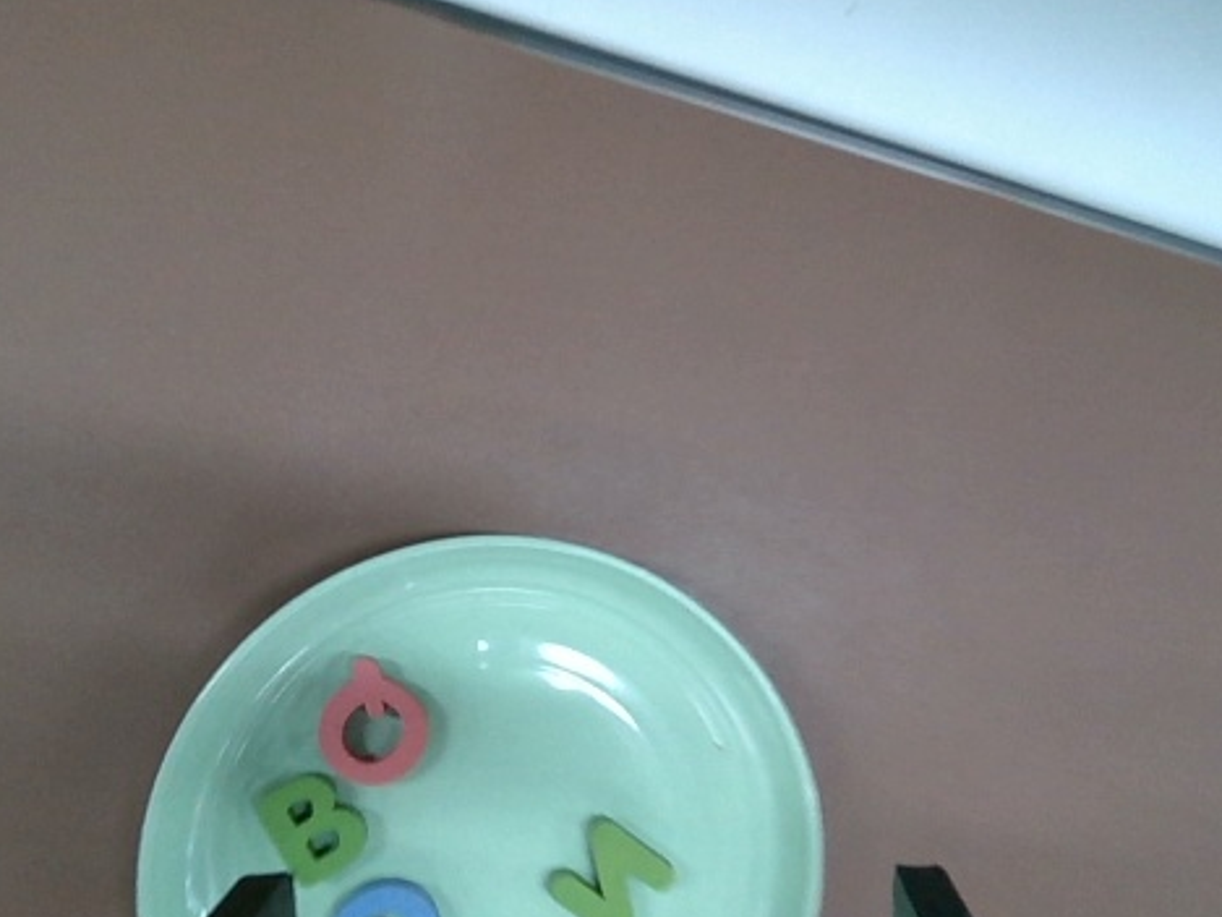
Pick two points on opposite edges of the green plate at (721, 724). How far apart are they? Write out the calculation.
Real span ≈ 20.0 cm
Edges: (142, 838), (823, 838)
Span in pixels = 823 - 142 = 681 px
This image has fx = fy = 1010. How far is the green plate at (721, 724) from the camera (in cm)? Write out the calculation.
Depth = focal length * real span / span in pixels = 1010 * 20.0 / 681 = 29.7 cm
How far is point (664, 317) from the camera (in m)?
0.34
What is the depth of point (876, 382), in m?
0.35
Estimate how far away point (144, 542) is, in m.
0.31
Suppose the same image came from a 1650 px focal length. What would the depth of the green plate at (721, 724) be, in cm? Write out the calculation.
Depth = focal length * real span / span in pixels = 1650 * 20.0 / 681 = 48.5 cm
